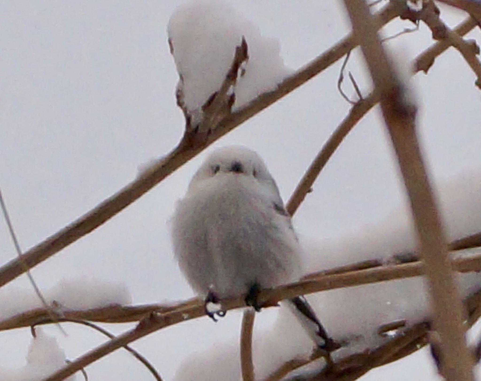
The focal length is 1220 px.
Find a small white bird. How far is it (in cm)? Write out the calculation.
Pixel: (237, 233)
Opposite edges: (206, 160), (320, 345)
Apparent size = sqrt((320 - 206)**2 + (345 - 160)**2) = 217 px
Real size ~ 8.5 cm
Depth = focal length * real size / apparent size = 1220 * 8.5 / 217 = 47.8 cm
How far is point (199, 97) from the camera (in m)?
0.374
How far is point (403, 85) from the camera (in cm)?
23.2
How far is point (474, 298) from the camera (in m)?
0.438
